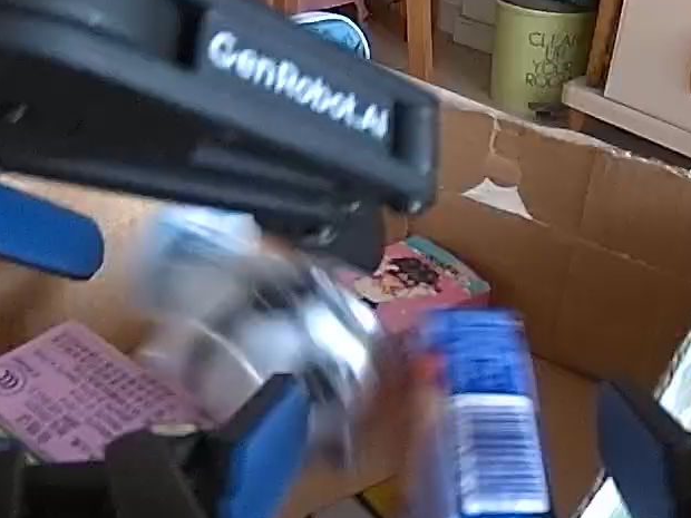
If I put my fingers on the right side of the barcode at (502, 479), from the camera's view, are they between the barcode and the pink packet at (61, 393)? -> no
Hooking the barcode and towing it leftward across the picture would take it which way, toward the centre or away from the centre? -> toward the centre
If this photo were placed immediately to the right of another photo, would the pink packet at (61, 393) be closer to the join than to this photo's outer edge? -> yes
